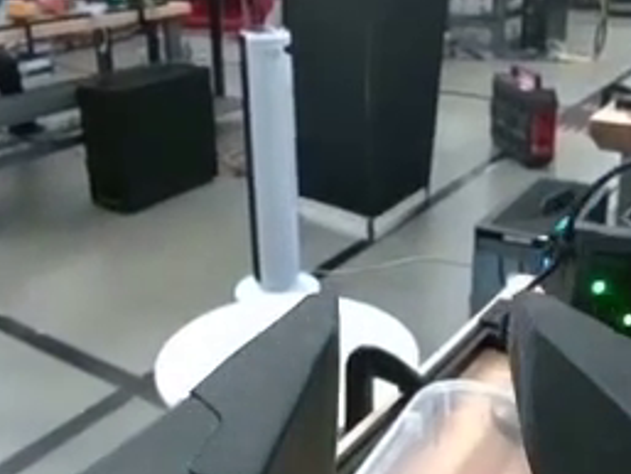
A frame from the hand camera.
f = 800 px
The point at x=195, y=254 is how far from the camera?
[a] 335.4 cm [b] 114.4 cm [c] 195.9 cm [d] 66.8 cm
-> a
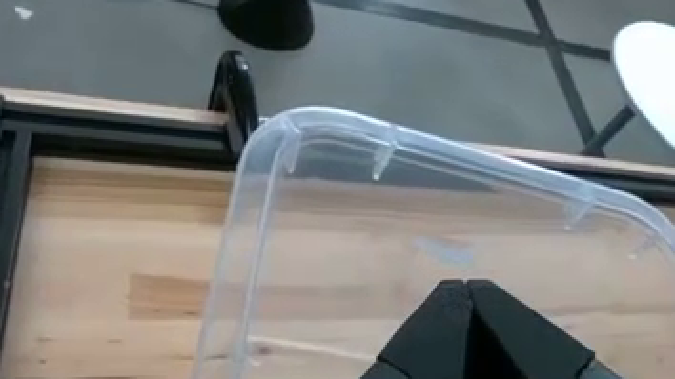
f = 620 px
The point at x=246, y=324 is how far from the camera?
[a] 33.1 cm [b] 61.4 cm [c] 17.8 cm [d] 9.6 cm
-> a
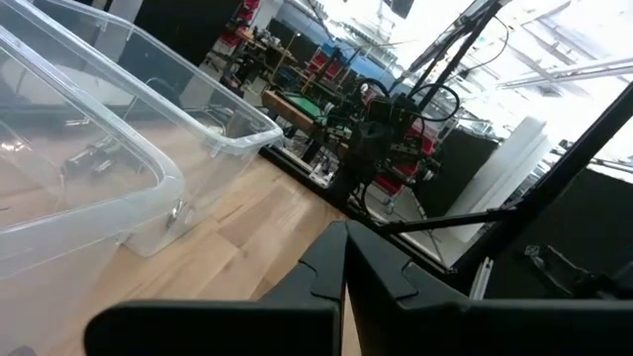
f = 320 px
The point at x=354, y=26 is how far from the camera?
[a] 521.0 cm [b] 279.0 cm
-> a
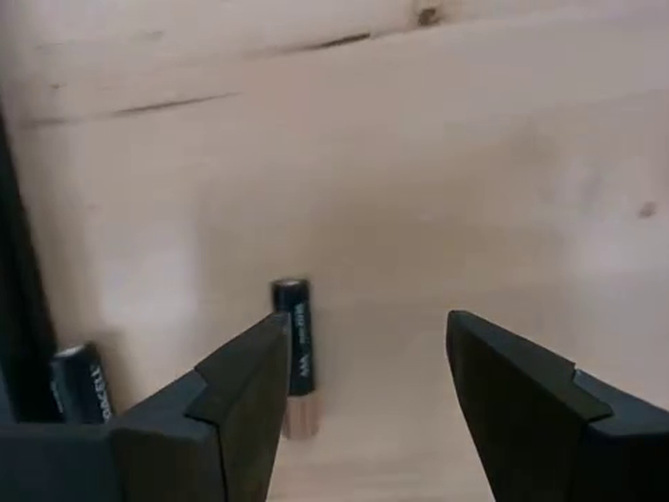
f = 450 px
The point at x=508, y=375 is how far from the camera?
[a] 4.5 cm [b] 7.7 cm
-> b
